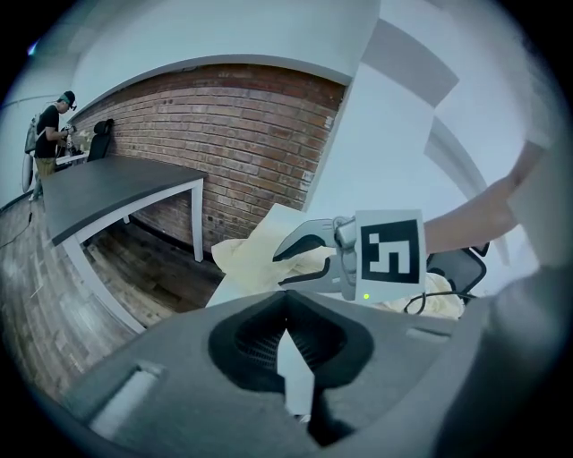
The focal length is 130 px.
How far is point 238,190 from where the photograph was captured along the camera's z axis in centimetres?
79.4

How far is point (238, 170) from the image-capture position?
73.9 cm

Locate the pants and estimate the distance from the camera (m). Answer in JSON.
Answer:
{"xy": [240, 255], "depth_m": 0.260}

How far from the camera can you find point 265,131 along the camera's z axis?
631mm

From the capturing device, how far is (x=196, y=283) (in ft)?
2.896

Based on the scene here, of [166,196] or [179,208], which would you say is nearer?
[166,196]

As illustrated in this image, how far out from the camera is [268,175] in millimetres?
738

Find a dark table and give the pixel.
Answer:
(108,183)

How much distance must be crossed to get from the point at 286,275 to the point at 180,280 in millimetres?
1054

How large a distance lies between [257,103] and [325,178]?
1.831 feet

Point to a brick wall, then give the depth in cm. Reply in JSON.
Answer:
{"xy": [225, 117], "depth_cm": 60.7}

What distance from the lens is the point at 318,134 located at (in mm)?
612

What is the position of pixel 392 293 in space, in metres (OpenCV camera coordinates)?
(0.089, 0.057, 0.089)

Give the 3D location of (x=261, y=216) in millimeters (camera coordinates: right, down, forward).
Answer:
(-154, -65, 853)

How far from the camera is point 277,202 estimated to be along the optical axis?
0.803 meters

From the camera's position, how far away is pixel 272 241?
340 millimetres

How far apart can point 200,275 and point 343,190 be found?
1157mm

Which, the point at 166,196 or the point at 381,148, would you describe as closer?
the point at 381,148

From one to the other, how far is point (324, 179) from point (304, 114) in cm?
38.4

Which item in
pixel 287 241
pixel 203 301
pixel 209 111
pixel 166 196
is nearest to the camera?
pixel 287 241
